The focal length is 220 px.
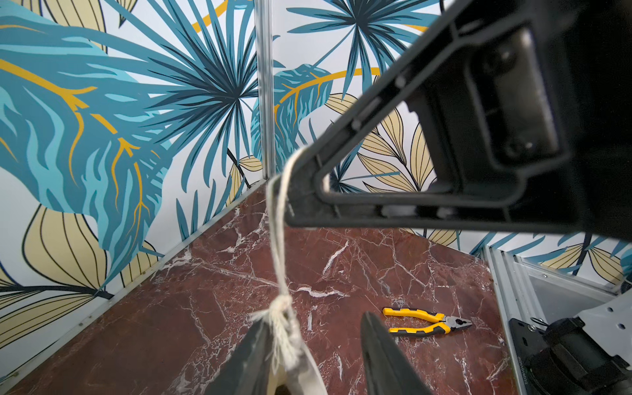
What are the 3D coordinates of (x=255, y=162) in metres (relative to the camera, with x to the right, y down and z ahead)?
(-0.210, -0.113, 0.779)

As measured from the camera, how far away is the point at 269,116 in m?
0.73

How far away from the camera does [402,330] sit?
42.1cm

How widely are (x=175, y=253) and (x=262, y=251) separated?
208 millimetres

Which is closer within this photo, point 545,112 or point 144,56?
point 545,112

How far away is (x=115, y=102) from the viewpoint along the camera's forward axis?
368 mm

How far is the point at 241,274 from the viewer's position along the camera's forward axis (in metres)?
0.49

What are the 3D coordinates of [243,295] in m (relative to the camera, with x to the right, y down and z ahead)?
(-0.150, 0.192, 0.457)

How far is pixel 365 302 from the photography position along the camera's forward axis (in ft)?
1.55

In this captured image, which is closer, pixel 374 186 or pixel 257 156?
pixel 374 186

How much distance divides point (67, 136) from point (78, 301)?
27.4cm

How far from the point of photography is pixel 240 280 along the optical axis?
18.99 inches

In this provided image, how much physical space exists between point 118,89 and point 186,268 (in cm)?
34.1

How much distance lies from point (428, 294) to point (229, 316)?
42.8 centimetres

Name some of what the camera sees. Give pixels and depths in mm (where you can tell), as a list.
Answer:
- soil bag [303,376]
- knot [282,306]: 99 mm

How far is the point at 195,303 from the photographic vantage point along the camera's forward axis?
17.09 inches

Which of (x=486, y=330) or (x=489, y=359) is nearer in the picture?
(x=489, y=359)

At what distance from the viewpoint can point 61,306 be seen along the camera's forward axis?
0.37 metres
